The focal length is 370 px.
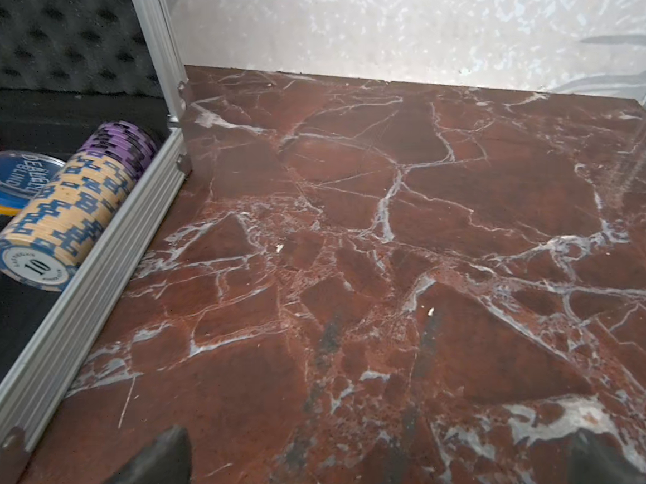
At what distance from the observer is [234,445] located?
17.5 cm

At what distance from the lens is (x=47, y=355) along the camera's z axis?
181 mm

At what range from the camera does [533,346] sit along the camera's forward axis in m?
0.19

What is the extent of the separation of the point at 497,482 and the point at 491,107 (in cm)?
32.0

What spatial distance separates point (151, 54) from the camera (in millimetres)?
254

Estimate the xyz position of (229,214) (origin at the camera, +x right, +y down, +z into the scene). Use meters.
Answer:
(-0.063, -0.018, 0.272)

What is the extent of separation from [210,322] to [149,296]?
0.136 feet

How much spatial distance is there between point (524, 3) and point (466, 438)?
1.301 feet

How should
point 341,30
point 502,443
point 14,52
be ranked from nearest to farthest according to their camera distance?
point 502,443
point 14,52
point 341,30

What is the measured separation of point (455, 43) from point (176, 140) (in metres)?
0.31

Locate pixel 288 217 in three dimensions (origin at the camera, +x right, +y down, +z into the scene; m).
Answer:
(-0.023, -0.016, 0.268)

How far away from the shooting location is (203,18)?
42.6 centimetres

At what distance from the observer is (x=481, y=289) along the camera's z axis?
0.721 ft

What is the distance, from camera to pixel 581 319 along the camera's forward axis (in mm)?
203

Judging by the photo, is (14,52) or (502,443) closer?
(502,443)

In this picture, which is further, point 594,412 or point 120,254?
point 120,254

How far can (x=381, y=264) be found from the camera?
236 millimetres

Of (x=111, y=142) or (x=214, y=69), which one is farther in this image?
(x=214, y=69)

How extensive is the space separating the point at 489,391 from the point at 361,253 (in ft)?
0.35

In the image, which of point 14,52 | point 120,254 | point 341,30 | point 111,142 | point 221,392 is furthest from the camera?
point 341,30

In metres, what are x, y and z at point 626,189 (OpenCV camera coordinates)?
(0.248, -0.040, 0.275)

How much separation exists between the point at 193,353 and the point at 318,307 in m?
0.07

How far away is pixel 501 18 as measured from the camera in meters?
0.37
